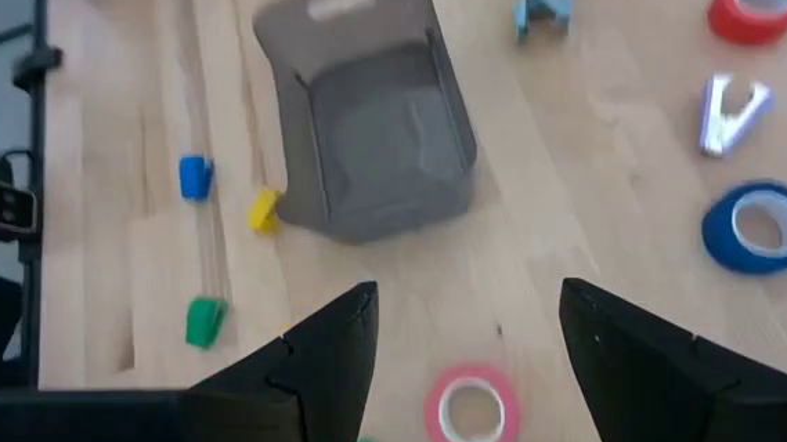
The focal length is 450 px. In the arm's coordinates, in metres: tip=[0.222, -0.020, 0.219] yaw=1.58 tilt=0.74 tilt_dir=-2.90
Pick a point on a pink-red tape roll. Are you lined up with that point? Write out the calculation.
Pink-red tape roll: at (470, 375)
Where the gripper would land, going straight down: (506, 356)
Offset right in the image ≈ -0.023 m
Offset up in the image ≈ -0.013 m
Image right, in the arm's axes = (cos(yaw), sin(yaw)) = (cos(1.58), sin(1.58)) = (-0.009, 1.000)
Image up, in the arm's axes = (-sin(yaw), cos(yaw)) = (-1.000, -0.009)
Move = offset right × image right + offset up × image up = -0.023 × (-0.009, 1.000) + (-0.013) × (-1.000, -0.009) = (0.013, -0.023) m
Target = tip + move = (0.222, -0.020) + (0.013, -0.023) = (0.235, -0.043) m
Distance to move = √(0.013² + (-0.023)²) = 0.026 m
Lined up (within 0.02 m)? 0.026 ≥ 0.02, so no
